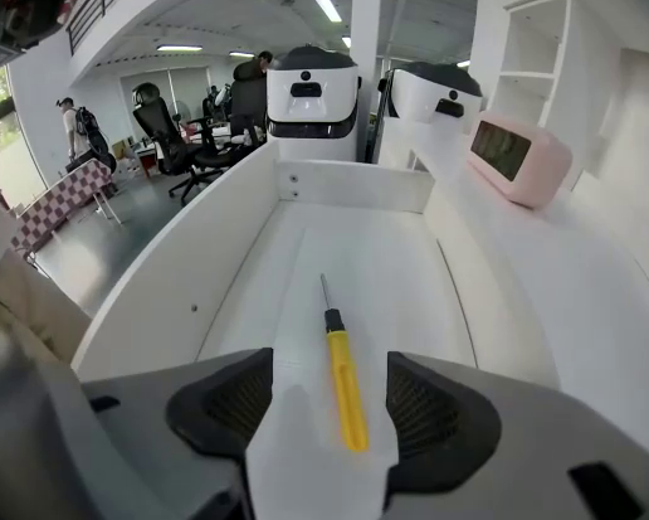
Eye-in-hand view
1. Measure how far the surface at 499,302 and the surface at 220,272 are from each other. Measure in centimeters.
About 28.2cm apart.
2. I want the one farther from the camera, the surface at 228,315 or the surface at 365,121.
My answer is the surface at 365,121.
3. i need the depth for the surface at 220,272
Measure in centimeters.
Approximately 20.0cm.
